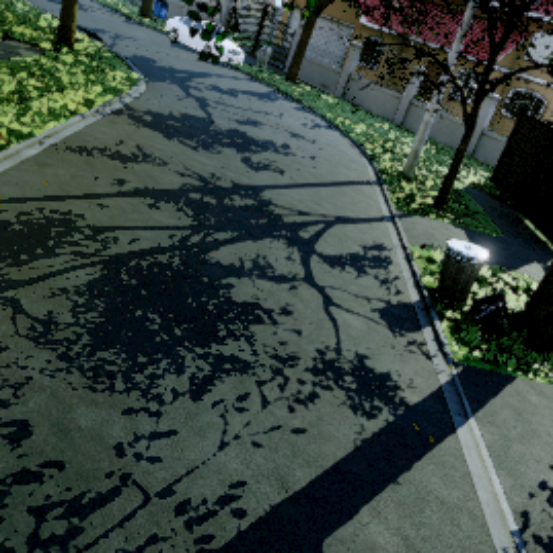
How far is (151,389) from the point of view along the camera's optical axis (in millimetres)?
6154

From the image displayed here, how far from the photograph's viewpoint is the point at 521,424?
25.1ft

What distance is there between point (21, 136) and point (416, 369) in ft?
25.6

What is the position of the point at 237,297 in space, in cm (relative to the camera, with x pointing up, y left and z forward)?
(-26, 50, 846)

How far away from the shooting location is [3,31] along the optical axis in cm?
1900

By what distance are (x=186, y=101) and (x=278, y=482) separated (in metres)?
15.2

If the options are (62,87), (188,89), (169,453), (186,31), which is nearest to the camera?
(169,453)

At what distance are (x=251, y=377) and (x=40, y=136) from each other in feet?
24.0

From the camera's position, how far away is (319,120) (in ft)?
76.9

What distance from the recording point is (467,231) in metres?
14.9

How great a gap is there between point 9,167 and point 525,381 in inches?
322

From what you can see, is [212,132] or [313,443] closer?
[313,443]

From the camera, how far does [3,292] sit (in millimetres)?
6891

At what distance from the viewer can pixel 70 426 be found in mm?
5392

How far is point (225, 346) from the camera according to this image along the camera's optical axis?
286 inches

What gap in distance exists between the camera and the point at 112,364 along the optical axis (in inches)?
249

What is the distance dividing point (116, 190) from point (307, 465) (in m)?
6.37

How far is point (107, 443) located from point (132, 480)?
437 millimetres

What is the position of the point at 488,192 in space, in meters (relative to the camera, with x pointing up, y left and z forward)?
(2.65, -6.63, 20.42)

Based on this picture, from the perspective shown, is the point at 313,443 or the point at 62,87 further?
the point at 62,87

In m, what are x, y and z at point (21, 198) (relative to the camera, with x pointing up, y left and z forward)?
(1.10, 3.56, 9.23)

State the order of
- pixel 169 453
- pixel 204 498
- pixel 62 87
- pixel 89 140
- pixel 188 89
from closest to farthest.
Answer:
1. pixel 204 498
2. pixel 169 453
3. pixel 89 140
4. pixel 62 87
5. pixel 188 89

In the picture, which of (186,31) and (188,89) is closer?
(188,89)
